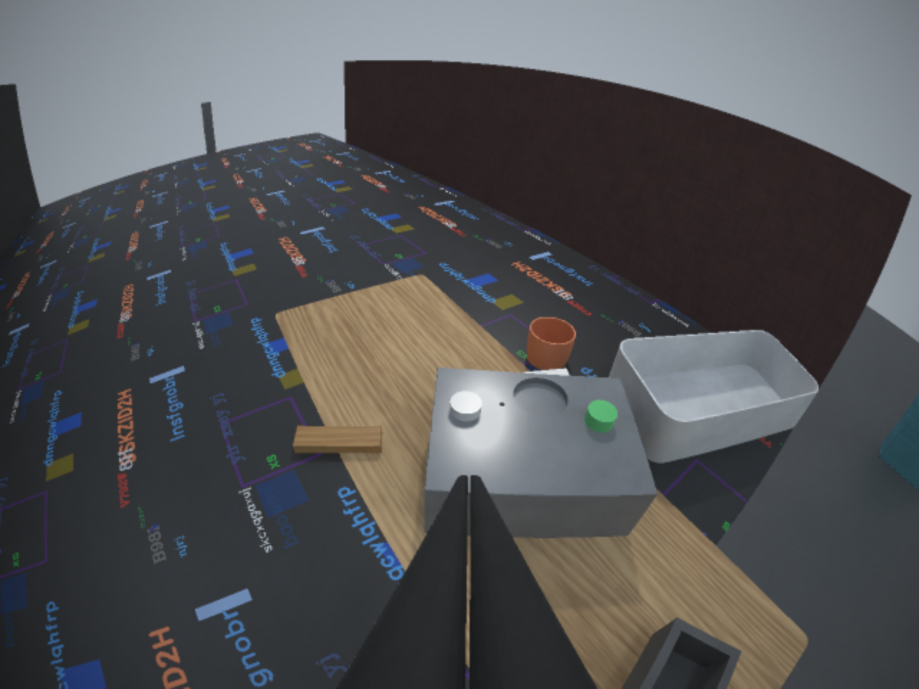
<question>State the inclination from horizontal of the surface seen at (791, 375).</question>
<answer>90°.</answer>
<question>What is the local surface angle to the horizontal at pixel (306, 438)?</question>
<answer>2°.</answer>
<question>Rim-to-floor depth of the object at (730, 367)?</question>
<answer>2.2 inches.</answer>
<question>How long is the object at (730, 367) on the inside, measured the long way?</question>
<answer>9.5 inches.</answer>
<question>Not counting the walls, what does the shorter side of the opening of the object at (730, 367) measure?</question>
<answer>4.5 inches.</answer>
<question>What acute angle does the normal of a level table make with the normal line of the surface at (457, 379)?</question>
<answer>0°.</answer>
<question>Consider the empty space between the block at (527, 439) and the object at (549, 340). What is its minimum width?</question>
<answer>2.9 inches.</answer>
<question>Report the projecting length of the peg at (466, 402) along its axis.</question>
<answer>0.3 inches.</answer>
